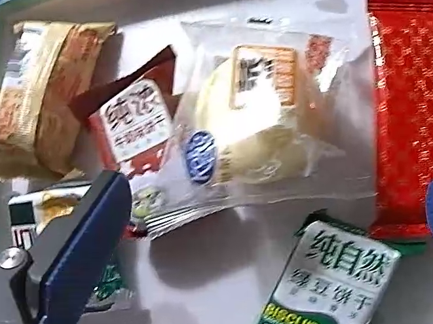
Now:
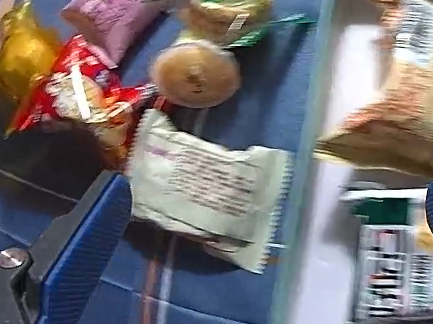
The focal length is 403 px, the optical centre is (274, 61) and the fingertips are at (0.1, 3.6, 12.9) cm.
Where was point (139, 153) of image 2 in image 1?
out of view
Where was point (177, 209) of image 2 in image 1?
out of view
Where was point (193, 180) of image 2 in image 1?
out of view
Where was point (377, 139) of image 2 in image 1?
[6, 155]
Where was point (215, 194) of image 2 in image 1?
out of view
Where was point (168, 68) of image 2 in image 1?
out of view
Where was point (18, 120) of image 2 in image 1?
out of view
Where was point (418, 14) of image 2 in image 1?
[26, 39]
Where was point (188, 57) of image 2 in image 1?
out of view
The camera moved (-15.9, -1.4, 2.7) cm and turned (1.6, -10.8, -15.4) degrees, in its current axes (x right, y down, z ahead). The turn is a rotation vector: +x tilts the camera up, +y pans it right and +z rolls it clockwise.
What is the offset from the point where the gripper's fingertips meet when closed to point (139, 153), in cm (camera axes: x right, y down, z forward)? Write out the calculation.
Match in image 1: out of view, so can't triangulate
Depth ≈ 19.8 cm
Right of the camera ≈ -7.0 cm
Down from the camera ≈ 4.8 cm
Offset = (right, down, depth) − fingertips = (-7.0, 4.8, 19.8) − (0.1, 3.6, 12.9) = (-7.1, 1.2, 6.9) cm
Between the fingers? no
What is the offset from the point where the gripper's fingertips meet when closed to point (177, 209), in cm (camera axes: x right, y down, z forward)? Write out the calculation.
Match in image 1: out of view, so can't triangulate
Depth ≈ 18.8 cm
Right of the camera ≈ -4.8 cm
Down from the camera ≈ 7.4 cm
Offset = (right, down, depth) − fingertips = (-4.8, 7.4, 18.8) − (0.1, 3.6, 12.9) = (-4.9, 3.8, 5.9) cm
Between the fingers? no
